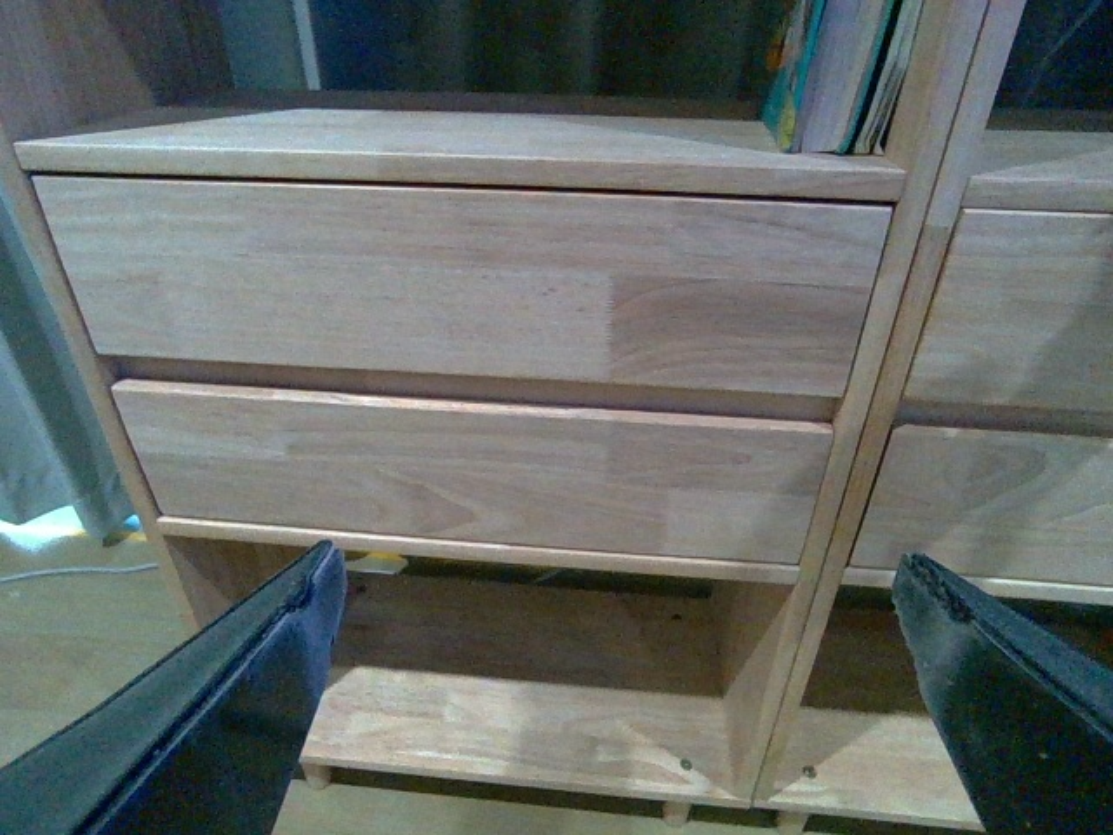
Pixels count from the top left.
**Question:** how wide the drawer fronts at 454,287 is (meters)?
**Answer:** about 0.125 m

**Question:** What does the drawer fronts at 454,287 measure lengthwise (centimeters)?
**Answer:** about 54.3 cm

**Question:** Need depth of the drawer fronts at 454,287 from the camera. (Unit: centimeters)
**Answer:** about 45.5 cm

